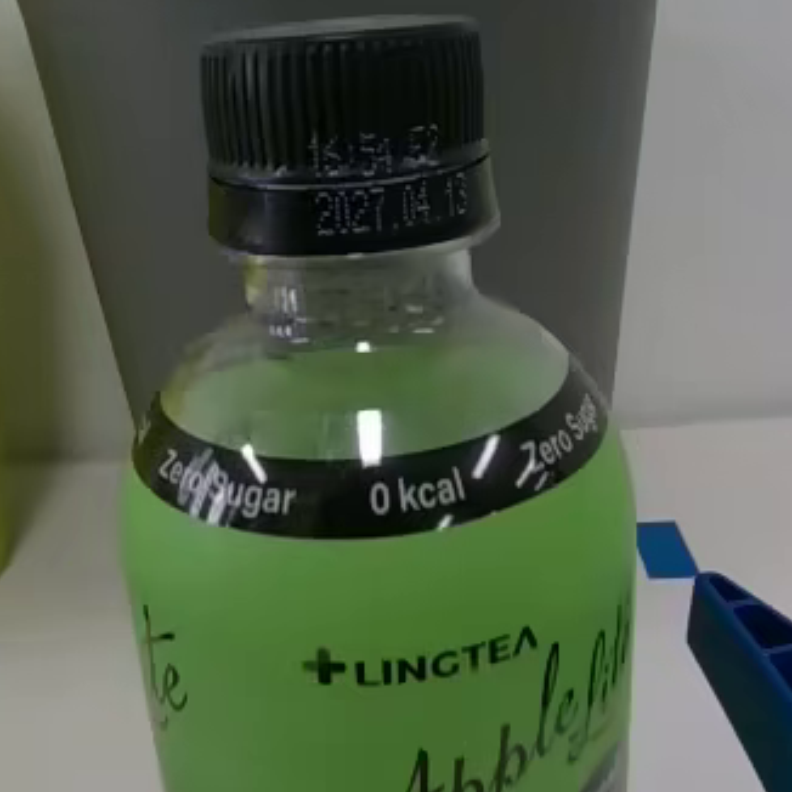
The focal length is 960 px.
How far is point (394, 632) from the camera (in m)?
0.09
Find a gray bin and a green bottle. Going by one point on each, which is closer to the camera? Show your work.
Gray bin: at (564, 6), depth ≈ 23.0 cm
Green bottle: at (380, 579), depth ≈ 8.9 cm
Depths: 8.9 < 23.0
Answer: green bottle
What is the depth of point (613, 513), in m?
0.10
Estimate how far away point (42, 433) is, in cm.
46.3
